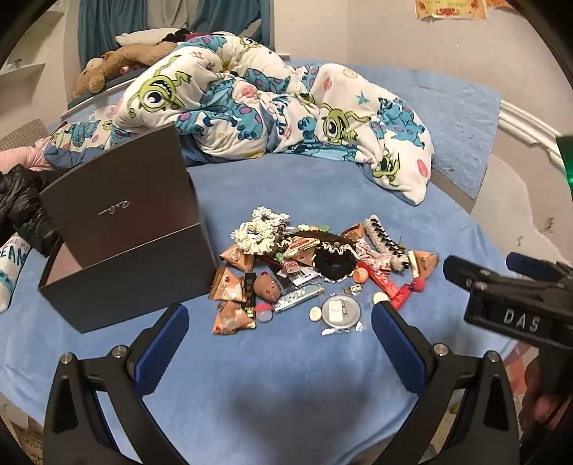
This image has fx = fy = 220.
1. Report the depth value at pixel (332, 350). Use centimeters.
25.2cm
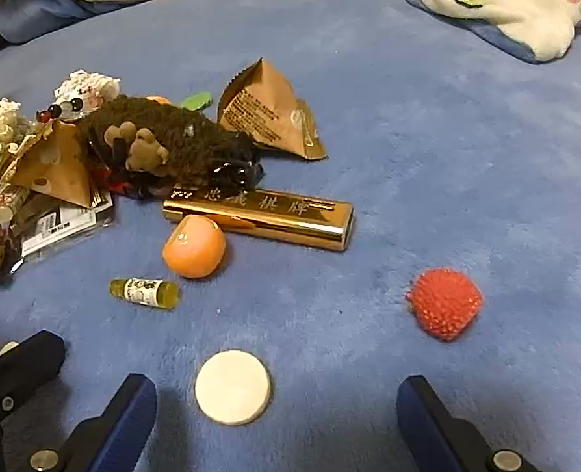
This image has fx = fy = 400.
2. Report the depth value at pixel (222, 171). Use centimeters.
16.6cm
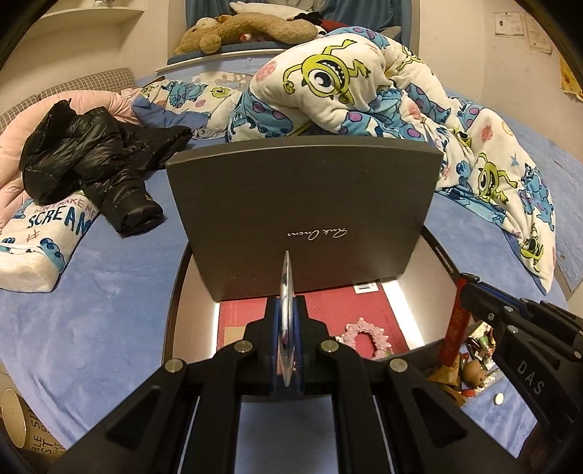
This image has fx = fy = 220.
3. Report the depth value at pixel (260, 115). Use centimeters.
57.1cm
